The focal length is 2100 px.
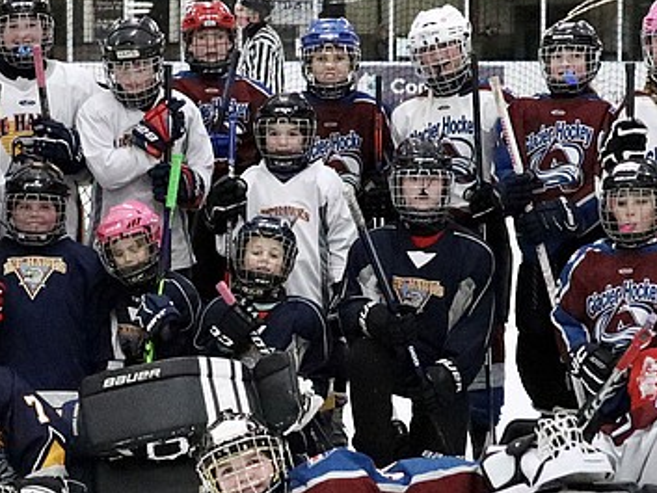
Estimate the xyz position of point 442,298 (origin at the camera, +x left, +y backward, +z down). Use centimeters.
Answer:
(-26, -495, 12)

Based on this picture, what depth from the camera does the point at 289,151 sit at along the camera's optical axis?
4953 millimetres

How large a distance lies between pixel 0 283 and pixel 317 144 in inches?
36.3

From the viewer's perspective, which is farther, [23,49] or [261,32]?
[261,32]

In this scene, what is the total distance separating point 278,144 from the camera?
4.95m

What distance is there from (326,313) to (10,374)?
3.02 feet

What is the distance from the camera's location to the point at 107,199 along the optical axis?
5.19 m

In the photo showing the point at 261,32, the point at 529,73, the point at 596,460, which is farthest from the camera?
the point at 529,73

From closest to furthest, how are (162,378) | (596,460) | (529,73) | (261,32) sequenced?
(596,460), (162,378), (261,32), (529,73)

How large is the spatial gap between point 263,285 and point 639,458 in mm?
1338

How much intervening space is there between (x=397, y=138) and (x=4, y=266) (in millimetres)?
1094

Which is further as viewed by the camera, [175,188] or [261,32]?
[261,32]

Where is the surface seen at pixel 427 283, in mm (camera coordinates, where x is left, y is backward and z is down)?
(-228, -4957, 88)

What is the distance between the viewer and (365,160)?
5272 mm

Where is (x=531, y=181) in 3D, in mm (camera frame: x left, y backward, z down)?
(-471, -4998, -152)

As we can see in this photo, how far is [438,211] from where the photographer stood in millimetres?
4901

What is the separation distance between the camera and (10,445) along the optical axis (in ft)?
14.1

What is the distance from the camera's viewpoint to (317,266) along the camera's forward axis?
4977 mm

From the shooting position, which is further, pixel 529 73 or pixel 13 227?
pixel 529 73

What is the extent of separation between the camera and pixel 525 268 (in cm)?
528

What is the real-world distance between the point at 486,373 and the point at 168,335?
83 centimetres

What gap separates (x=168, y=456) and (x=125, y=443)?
0.09 meters

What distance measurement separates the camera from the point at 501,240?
17.1 ft
